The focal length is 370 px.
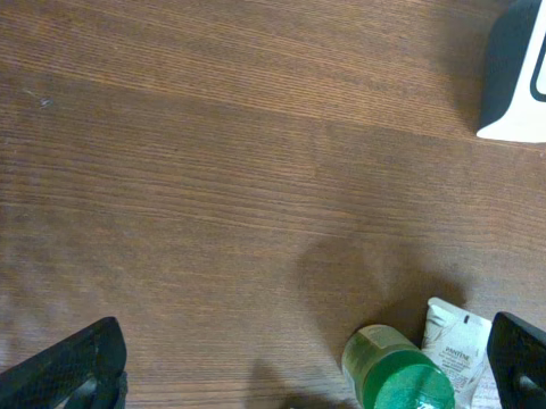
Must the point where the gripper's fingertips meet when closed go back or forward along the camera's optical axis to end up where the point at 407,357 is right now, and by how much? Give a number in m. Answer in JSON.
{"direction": "forward", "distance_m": 0.177}

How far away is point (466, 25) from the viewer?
0.342 metres

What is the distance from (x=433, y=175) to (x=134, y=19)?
0.975 feet

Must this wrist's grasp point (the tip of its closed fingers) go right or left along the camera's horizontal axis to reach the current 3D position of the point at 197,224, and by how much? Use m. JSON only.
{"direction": "left", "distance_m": 0.073}

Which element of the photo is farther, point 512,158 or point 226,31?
point 512,158

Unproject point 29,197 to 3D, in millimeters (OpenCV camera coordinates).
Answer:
(-193, -6, 312)

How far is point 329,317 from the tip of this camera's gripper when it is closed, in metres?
0.259

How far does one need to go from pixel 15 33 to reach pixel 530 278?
20.35 inches

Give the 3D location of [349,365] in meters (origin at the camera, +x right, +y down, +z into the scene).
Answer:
(0.068, 0.142, 0.318)

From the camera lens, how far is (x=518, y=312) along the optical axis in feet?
1.177

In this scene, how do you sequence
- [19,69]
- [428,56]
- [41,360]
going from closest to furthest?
[41,360], [19,69], [428,56]

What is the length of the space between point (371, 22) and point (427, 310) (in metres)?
0.281

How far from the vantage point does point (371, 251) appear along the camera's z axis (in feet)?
1.119

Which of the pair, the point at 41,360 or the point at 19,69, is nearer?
the point at 41,360

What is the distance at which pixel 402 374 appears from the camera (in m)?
0.262

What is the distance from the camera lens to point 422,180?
0.343 meters

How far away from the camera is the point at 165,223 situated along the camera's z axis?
0.322 m

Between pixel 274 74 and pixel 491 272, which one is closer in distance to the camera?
pixel 274 74

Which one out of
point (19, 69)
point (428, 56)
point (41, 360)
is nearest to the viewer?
point (41, 360)

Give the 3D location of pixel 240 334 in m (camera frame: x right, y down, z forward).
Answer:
(-0.028, 0.116, 0.332)

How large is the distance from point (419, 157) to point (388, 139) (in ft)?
0.117

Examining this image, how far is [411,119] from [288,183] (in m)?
0.133

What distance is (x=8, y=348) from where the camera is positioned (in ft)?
1.033

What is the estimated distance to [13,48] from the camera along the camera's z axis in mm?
307

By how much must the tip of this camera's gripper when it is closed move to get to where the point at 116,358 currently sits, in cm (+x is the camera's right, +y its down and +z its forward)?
(-4.8, 0.5, 0.2)

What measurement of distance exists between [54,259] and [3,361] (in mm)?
89

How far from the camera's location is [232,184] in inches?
12.86
